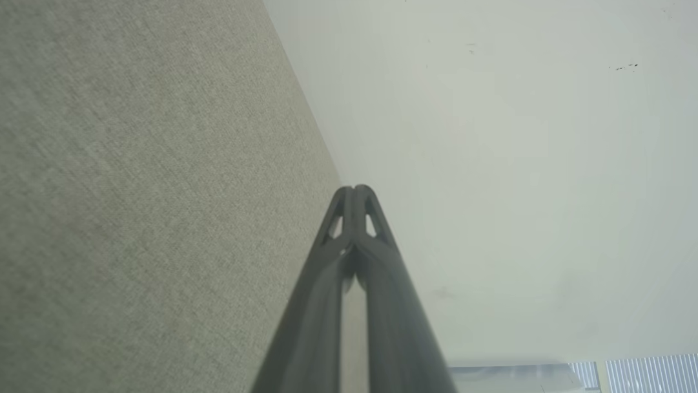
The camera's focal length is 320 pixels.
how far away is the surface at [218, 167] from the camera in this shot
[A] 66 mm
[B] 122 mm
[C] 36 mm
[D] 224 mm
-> D
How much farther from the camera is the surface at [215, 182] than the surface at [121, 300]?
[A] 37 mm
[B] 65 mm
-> B
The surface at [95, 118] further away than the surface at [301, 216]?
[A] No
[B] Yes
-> A
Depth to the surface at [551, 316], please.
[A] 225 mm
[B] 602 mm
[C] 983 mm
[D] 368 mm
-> C
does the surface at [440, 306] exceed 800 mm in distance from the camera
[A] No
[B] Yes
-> B
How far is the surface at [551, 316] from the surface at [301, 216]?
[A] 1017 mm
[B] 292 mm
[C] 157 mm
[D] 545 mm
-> A
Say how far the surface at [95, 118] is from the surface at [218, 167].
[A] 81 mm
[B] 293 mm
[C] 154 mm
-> A
